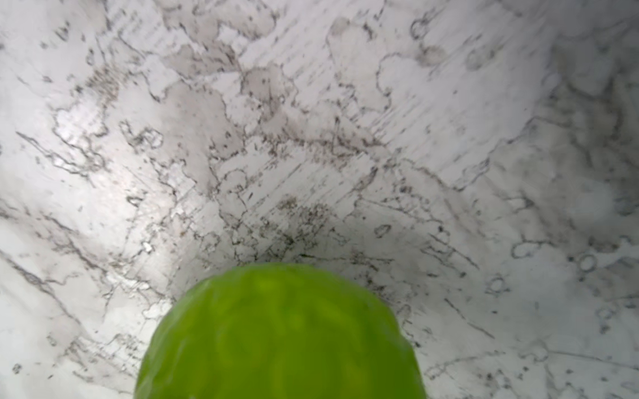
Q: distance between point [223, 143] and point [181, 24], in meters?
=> 0.036 meters
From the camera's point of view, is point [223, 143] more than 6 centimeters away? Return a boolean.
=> true
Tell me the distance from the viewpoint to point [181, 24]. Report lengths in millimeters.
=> 115 millimeters
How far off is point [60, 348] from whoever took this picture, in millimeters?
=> 129 millimeters
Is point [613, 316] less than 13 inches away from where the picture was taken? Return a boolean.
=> true
